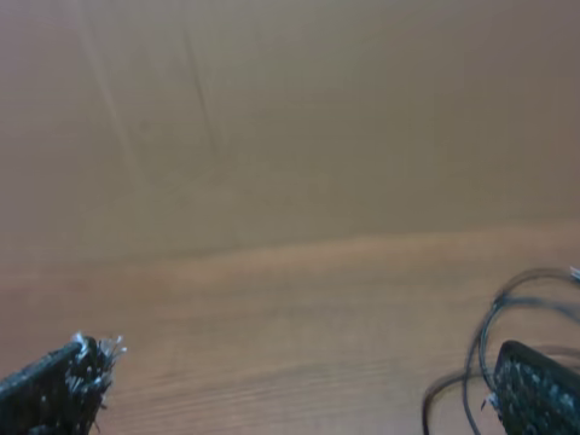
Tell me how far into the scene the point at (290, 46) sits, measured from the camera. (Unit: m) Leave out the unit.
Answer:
0.531
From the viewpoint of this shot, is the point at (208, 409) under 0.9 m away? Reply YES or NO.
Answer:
YES
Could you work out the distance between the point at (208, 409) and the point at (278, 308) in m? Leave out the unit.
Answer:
0.161
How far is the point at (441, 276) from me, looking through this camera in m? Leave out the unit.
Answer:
0.549
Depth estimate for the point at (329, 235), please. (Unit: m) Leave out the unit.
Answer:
0.674
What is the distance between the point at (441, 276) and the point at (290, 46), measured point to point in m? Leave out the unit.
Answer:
0.382
